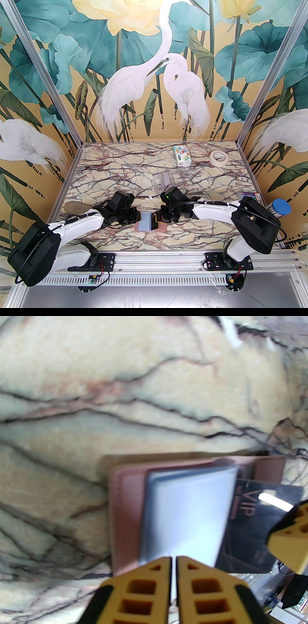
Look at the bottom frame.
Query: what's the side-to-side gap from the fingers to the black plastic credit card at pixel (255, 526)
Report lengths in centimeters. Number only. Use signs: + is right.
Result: +6.4
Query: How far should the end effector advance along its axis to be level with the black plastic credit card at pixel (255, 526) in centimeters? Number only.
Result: 3.2
